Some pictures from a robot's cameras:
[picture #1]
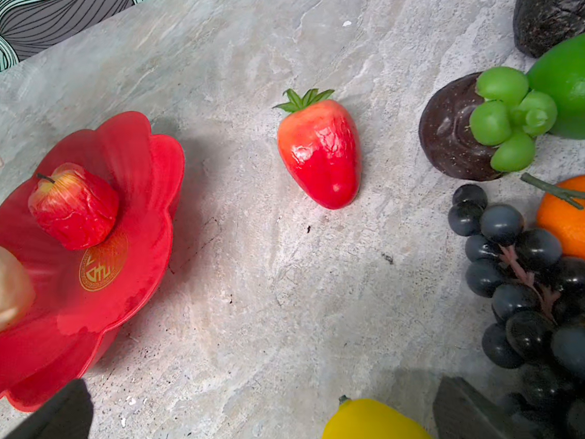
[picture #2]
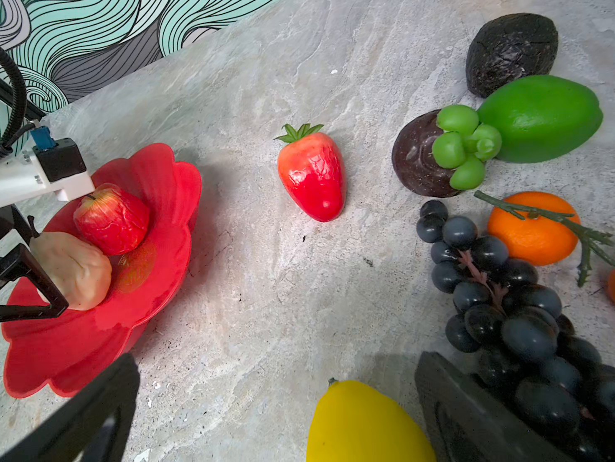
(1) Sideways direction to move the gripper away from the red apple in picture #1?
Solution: right
